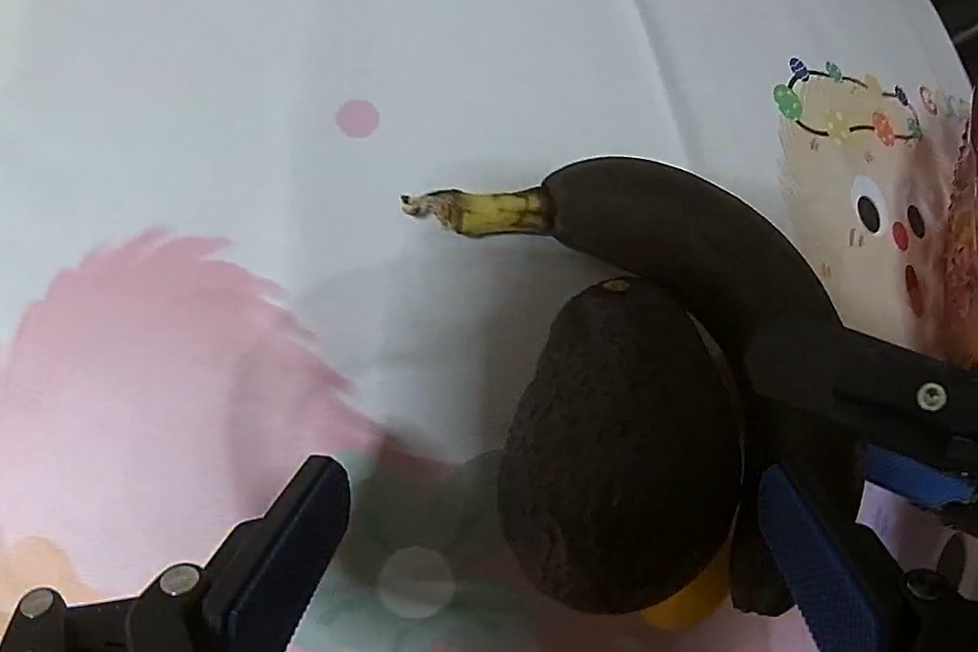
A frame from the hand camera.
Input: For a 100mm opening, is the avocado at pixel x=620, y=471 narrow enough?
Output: yep
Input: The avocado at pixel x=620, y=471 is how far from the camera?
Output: 0.107m
